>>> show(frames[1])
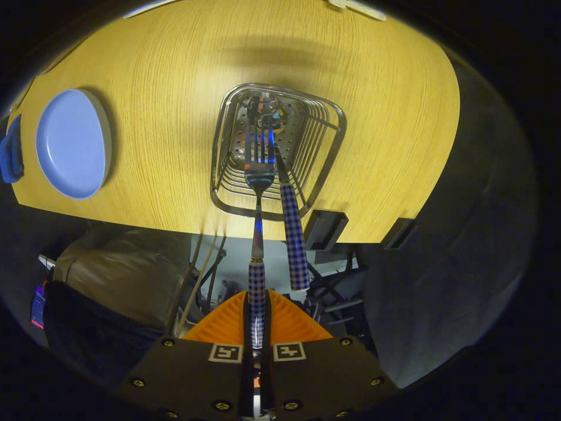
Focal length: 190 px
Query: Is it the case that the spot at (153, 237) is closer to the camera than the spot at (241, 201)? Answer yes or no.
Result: no
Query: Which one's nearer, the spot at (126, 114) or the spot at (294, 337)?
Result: the spot at (294, 337)
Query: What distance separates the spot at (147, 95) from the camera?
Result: 5.7 inches
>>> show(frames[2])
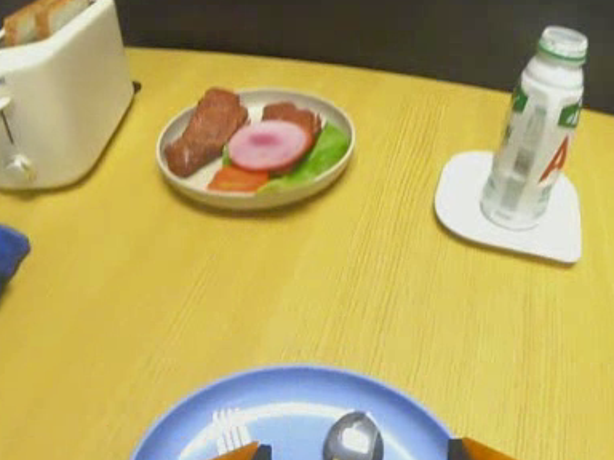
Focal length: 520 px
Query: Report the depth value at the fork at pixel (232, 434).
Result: 11.5 inches
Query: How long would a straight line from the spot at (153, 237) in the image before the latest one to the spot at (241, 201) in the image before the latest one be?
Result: 12.5 inches
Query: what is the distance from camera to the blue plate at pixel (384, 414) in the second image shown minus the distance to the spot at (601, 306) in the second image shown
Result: -3.1 inches
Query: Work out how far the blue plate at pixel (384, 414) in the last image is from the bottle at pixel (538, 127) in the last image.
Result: 10.6 inches
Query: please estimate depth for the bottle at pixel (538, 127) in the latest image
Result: 14.7 inches
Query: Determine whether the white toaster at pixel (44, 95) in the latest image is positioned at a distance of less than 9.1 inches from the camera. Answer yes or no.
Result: no
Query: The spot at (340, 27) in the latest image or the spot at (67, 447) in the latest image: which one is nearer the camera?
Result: the spot at (67, 447) in the latest image
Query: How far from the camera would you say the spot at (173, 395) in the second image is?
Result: 12.9 inches
